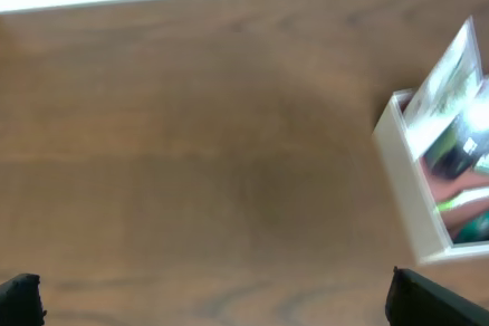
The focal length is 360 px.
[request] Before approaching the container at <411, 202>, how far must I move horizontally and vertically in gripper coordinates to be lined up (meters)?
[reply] 0.244 meters to the right, 0.160 meters down
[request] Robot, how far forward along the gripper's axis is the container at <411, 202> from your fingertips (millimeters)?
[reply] 295 millimeters
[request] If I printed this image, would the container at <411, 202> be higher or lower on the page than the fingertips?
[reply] higher
